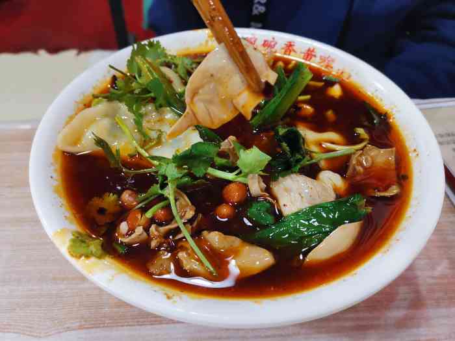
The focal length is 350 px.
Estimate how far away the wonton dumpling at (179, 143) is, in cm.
22.1
